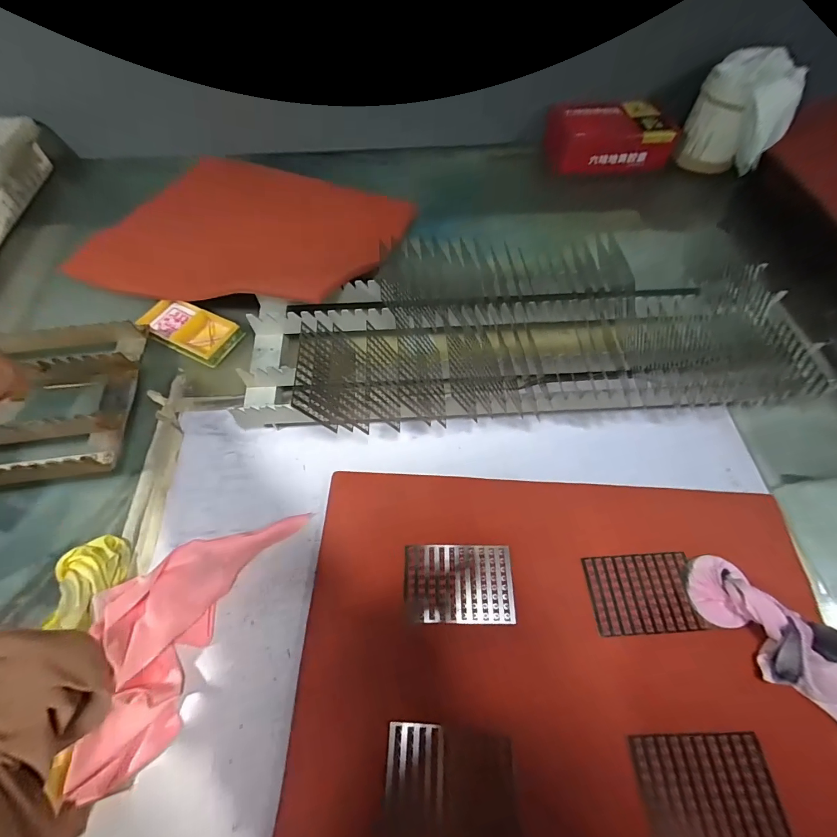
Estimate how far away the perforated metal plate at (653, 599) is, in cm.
30.7
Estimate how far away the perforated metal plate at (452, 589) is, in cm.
31.4
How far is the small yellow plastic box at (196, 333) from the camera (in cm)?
44.2
